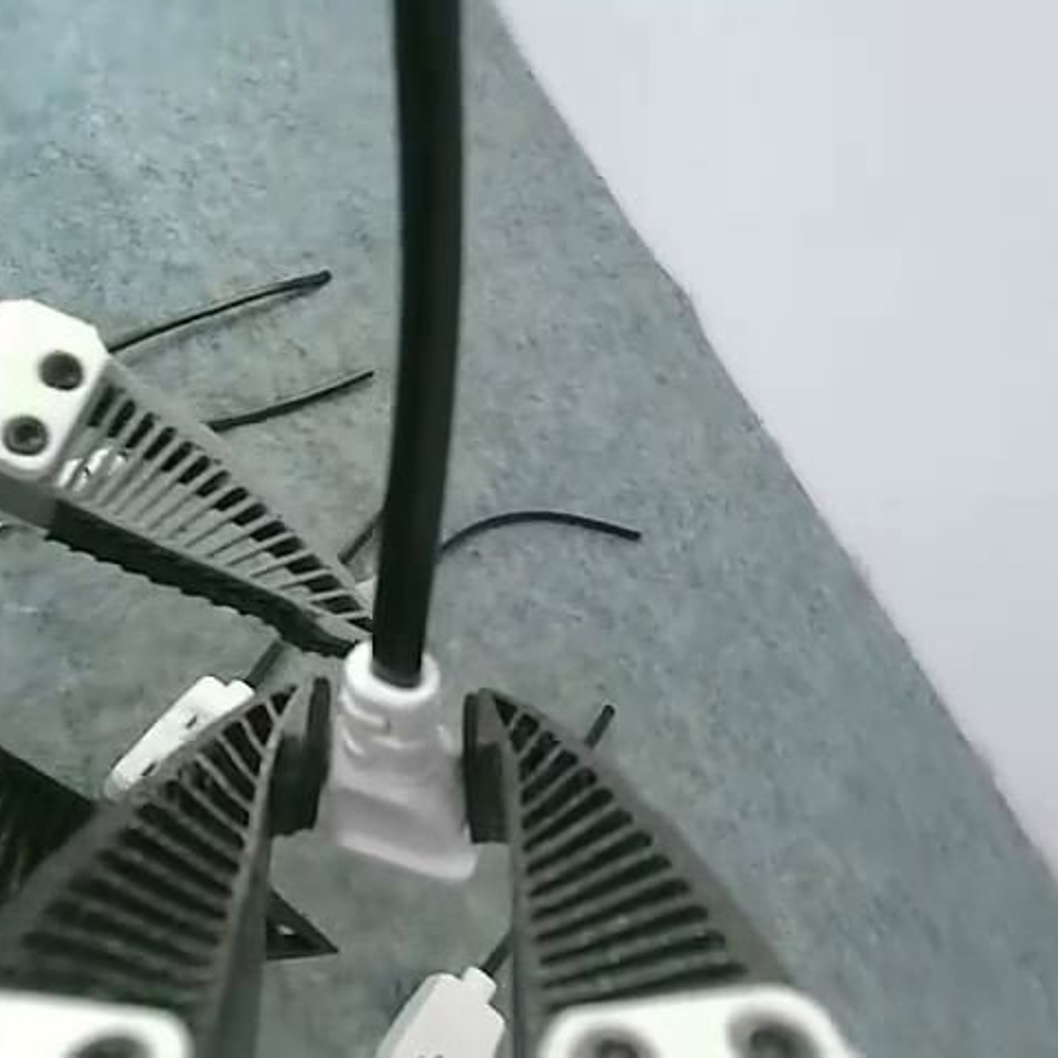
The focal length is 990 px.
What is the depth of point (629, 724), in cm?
43.0
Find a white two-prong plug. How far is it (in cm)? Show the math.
Pixel: (389, 799)
Edges: (331, 751), (460, 770)
Span in pixels = sqrt((460 - 331)^2 + (770 - 751)^2) = 130 px
Real span: about 1.6 cm
Distance from the camera = focal length * real span / span in pixels = 990 * 1.6 / 130 = 12.2 cm
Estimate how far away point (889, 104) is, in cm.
48.1
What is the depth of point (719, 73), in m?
0.55
